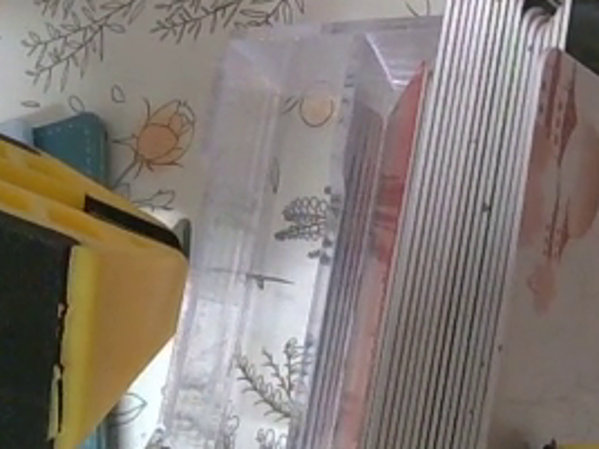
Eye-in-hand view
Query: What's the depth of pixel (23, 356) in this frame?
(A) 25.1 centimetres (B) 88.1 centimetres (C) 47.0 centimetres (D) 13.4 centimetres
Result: (D)
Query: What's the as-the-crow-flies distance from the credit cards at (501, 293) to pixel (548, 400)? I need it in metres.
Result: 0.018 metres
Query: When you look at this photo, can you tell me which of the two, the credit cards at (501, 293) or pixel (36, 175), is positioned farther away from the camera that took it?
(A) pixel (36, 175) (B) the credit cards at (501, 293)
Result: (A)
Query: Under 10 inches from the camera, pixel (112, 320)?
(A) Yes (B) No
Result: (A)
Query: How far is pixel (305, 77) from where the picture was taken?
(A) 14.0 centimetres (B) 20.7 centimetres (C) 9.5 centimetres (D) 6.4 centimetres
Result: (B)
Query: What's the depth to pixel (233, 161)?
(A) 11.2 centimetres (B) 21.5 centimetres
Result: (B)
